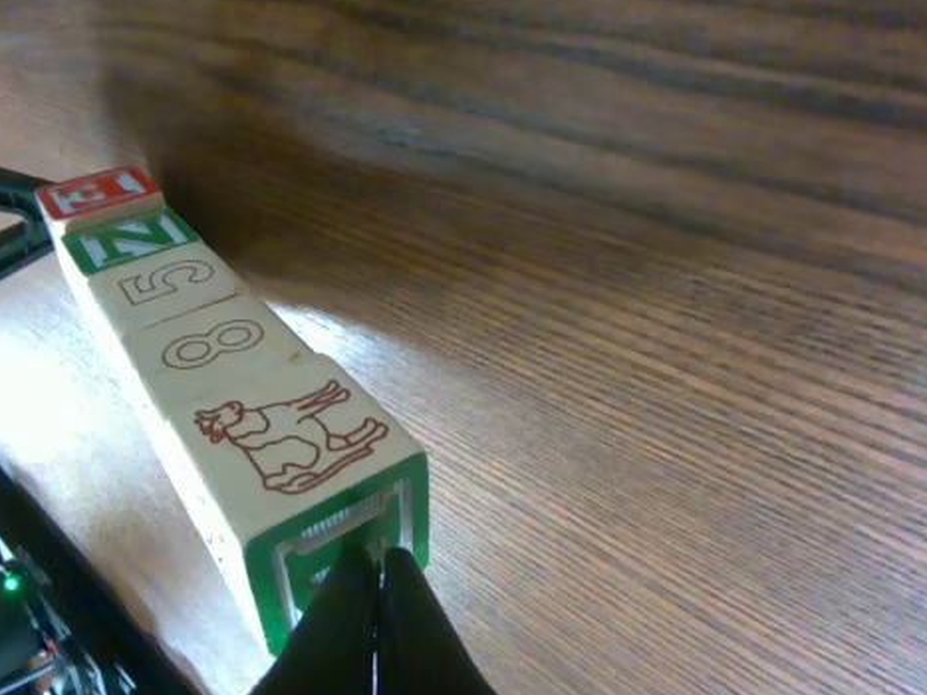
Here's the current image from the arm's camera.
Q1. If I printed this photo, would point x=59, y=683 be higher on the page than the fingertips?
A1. No.

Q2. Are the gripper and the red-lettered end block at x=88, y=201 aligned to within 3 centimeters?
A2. No.

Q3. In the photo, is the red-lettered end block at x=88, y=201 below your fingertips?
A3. No.

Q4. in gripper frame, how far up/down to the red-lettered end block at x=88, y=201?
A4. 3.3 centimeters up.

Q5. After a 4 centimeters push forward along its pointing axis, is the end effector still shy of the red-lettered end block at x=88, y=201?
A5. Yes.

